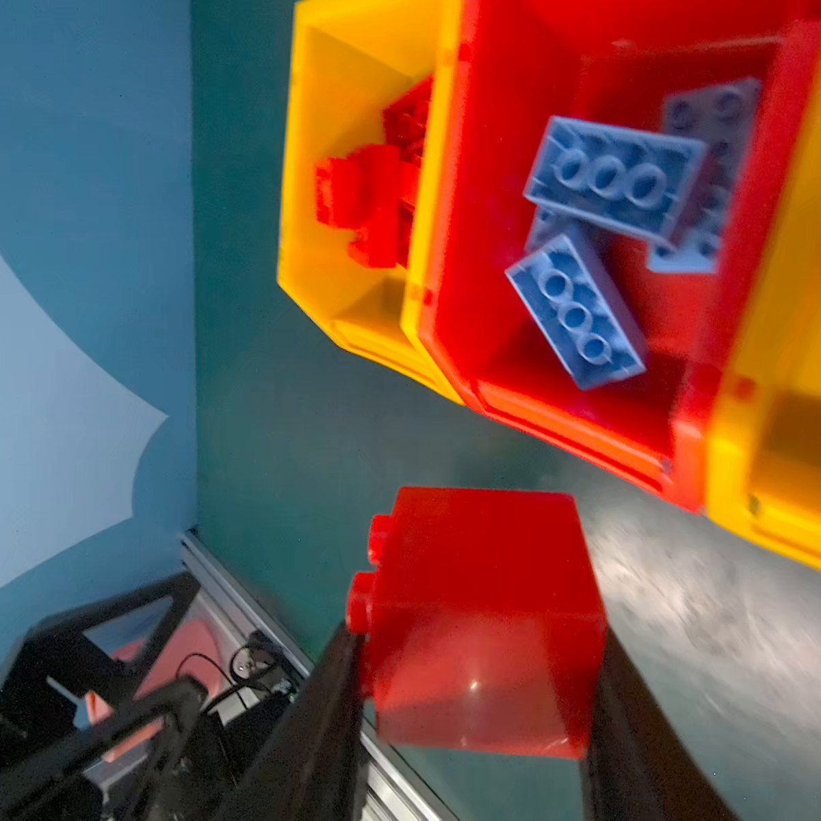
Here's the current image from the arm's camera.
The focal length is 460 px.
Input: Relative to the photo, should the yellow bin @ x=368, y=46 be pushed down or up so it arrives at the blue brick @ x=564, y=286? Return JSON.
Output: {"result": "down"}
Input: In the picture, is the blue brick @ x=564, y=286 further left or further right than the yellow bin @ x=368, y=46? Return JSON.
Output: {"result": "right"}
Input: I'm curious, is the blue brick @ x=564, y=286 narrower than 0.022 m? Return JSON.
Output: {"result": false}
